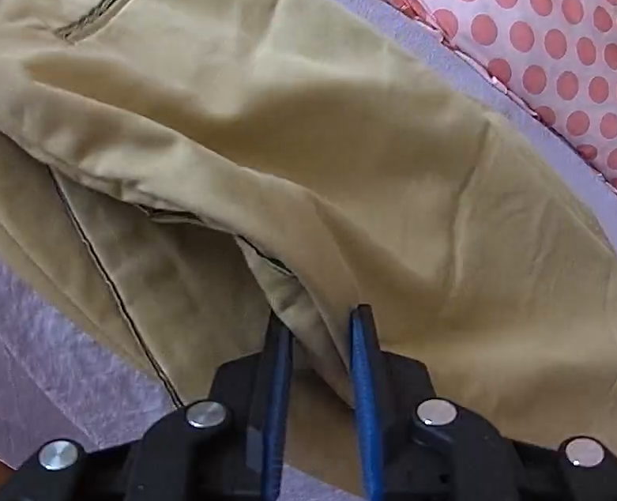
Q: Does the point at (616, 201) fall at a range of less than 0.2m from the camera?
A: no
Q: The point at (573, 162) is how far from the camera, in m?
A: 0.446m
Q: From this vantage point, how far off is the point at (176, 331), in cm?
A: 11.8cm
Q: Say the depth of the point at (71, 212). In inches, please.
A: 4.5in
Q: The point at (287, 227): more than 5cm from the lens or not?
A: yes
